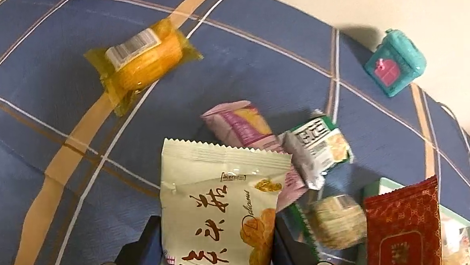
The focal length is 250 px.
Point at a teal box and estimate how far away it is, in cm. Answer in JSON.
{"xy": [397, 62], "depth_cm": 26.7}
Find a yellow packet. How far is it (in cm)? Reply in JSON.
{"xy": [127, 67], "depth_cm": 20.0}
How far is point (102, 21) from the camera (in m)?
0.271
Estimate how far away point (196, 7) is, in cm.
30.6
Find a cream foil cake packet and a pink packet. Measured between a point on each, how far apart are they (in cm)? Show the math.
Cream foil cake packet: at (218, 194), depth ≈ 11.2 cm
Pink packet: at (238, 125), depth ≈ 19.4 cm
Gap in the image plane ≈ 4.6 cm
Depth gap = 19.4 − 11.2 = 8.2 cm
Total distance = √(gap in the image plane² + depth gap²) = √(4.6² + 8.2²) = 9.4 cm
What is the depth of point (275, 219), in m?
0.112
